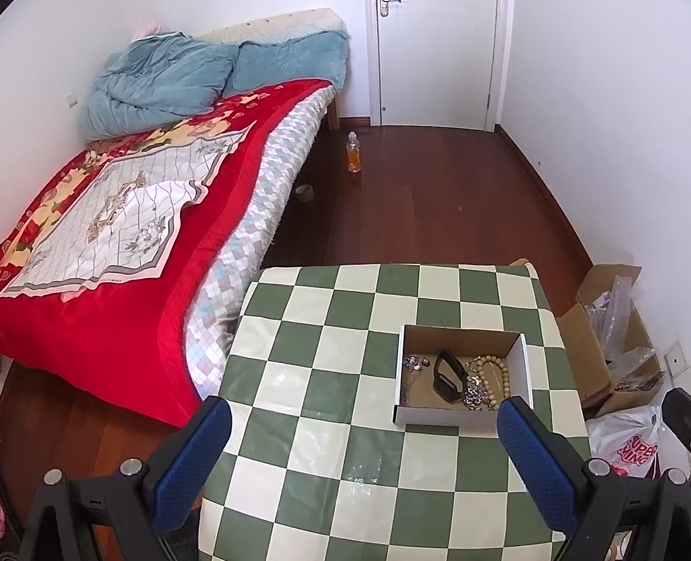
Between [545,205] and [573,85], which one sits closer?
[573,85]

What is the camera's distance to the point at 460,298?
554 mm

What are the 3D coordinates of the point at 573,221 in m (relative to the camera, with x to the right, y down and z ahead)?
(1.049, -0.293, 1.216)

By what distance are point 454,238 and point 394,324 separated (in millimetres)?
929

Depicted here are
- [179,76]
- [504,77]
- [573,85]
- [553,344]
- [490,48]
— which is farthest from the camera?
[504,77]

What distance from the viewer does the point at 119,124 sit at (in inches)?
54.72

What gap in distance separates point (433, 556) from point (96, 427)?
1.200m

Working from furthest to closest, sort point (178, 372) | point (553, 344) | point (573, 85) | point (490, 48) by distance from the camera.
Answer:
point (490, 48) → point (573, 85) → point (178, 372) → point (553, 344)

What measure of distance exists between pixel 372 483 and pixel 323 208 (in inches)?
52.57

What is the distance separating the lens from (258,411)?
1.459 ft

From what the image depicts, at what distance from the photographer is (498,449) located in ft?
1.214

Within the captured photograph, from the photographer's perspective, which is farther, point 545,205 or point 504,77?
point 504,77

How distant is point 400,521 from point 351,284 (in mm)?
410

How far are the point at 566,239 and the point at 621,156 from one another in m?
0.557

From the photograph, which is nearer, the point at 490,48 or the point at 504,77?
the point at 490,48

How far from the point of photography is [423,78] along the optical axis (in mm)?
1916

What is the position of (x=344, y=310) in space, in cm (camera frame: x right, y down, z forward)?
(-0.1, 5.2, 55.8)

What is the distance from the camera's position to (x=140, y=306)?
1.733ft

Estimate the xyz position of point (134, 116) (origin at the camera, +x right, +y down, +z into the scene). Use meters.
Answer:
(-1.222, -0.966, 1.398)

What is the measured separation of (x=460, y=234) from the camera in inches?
53.07

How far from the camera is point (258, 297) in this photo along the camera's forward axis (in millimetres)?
596

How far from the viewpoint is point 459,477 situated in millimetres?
352

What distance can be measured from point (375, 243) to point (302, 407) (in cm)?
98.1
